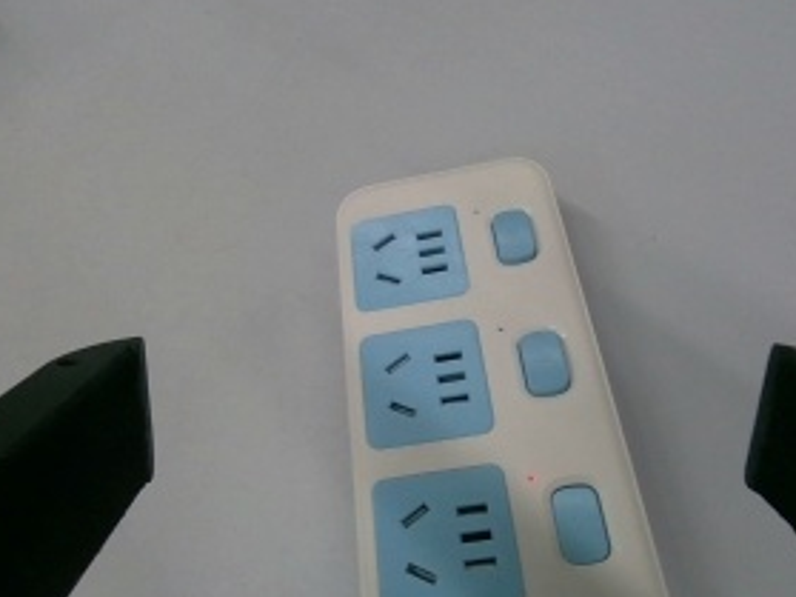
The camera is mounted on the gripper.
Facing the lens head-on, would the switch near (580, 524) be off to your right or left?
Answer: Left
To get the switch out of the picture by the longest sideways route, do I slide it left or right?
Answer: Left
